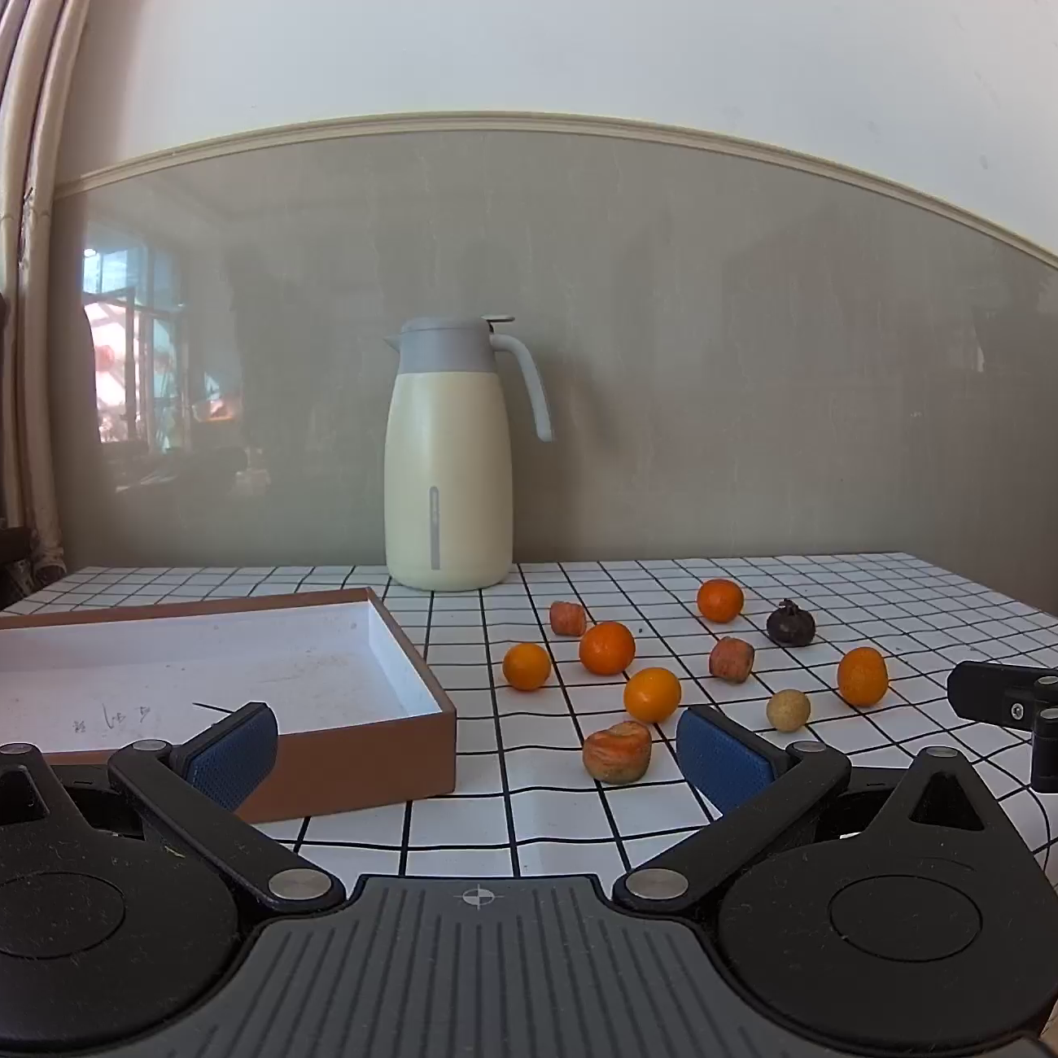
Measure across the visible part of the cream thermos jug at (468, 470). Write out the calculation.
Real size ≈ 27.3 cm
Opposite edges: (468, 318), (468, 588)
Size in the image = 588 - 318 = 270 px
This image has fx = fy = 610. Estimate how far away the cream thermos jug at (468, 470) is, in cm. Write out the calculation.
Distance from the camera = focal length * real size / size in the image = 610 * 27.3 / 270 = 61.7 cm
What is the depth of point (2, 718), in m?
0.315
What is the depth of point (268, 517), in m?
0.744
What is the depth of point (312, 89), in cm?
62.6
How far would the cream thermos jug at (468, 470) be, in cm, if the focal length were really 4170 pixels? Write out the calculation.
Distance from the camera = focal length * real size / size in the image = 4170 * 27.3 / 270 = 421.6 cm
